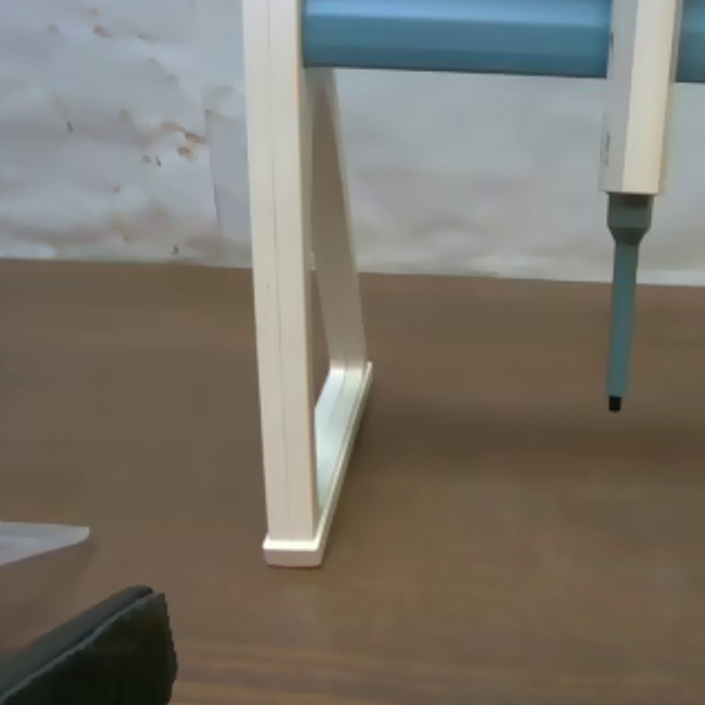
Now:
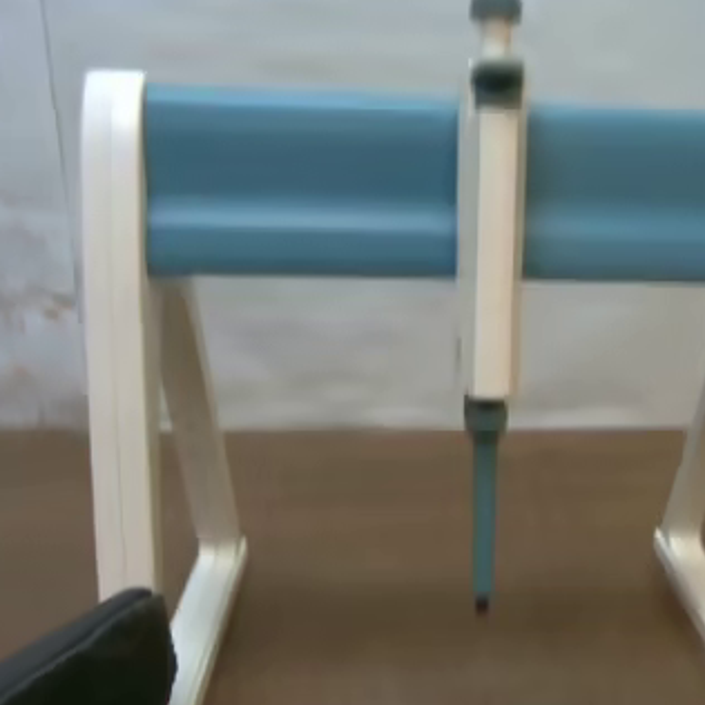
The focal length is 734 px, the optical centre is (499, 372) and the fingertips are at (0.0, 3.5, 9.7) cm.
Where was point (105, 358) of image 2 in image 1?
[265, 146]
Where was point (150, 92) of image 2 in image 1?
out of view
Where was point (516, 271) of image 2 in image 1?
[672, 65]
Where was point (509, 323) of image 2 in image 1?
[663, 118]
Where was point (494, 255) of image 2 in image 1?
[652, 41]
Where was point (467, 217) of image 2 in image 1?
[625, 5]
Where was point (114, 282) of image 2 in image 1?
[274, 66]
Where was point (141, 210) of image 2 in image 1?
out of view
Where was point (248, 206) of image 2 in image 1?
out of view
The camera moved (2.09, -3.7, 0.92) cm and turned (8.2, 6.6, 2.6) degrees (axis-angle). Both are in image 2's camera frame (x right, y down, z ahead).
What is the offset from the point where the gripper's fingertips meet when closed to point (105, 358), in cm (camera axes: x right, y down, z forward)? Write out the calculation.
In image 1: (265, 146)
Lens distortion: small
Without the rotation = (265, 146) rotated by (-8.2, -6.6, -2.6) degrees = (169, 262)
Disparity in y = 262 - 358 = -96 px
Pixels from centre = 262 - 372 = -110 px
Depth = (focal length · move down - pixels from centre · move ahead) / disparity = (734 · (-3.7) - (-110) · 0.92) / (-96) = (-2715.8 - (-101.2)) / (-96) = -2614.6 / (-96) = 27.2 cm
Right of the camera = (x - centre x) · depth / focal length = (105 - 499) · 27.2 / 734 = -14.6 cm
Down from the camera = (y - centre y) · depth / focal length = (358 - 372) · 27.2 / 734 = -0.5 cm
Offset = (right, down, depth) - fingertips = (-14.6, -0.5, 27.2) - (0.0, 3.5, 9.7) = (-14.6, -4.0, 17.5) cm
If I closed now, would that point be between the fingertips? no
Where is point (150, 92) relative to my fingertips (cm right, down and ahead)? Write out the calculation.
In image 1: out of view, so can't triangulate
Estimated depth ≈ 27.0 cm
Right of the camera ≈ -13.0 cm
Down from the camera ≈ -10.4 cm
Offset = (right, down, depth) - fingertips = (-13.0, -10.4, 27.0) - (0.0, 3.5, 9.7) = (-13.0, -13.9, 17.3) cm
If I closed now, would that point be between the fingertips? no
